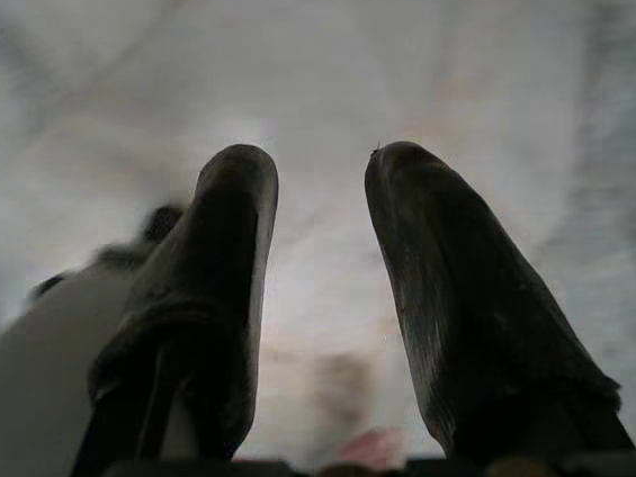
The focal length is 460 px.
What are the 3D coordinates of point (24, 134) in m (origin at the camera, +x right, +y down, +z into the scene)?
(-0.380, -0.135, 0.571)

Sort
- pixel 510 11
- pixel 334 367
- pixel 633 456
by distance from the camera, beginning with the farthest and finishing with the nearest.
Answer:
pixel 510 11 > pixel 334 367 > pixel 633 456

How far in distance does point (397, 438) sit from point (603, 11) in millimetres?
823

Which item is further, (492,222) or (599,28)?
(599,28)

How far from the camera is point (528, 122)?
0.79m

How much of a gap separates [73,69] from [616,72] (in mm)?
890

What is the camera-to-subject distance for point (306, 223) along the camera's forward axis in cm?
63.7

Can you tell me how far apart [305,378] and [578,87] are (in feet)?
2.27

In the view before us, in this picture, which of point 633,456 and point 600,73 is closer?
point 633,456

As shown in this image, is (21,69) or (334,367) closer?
(21,69)

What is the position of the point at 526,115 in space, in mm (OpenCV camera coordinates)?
(368, -218, 790)

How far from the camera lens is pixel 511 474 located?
6.1 cm

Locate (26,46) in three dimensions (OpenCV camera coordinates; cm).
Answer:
(-36.6, -24.1, 55.0)

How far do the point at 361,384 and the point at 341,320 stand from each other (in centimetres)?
11.1

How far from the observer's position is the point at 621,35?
79.9cm

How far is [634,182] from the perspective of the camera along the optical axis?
0.82 meters

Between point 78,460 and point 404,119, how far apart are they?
690 mm

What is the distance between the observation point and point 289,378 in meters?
0.68

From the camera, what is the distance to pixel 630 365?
847 mm

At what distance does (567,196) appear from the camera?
0.81 m

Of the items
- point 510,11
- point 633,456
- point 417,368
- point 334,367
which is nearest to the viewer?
point 633,456

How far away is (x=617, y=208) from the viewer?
0.82m

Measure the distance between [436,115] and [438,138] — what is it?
0.04m
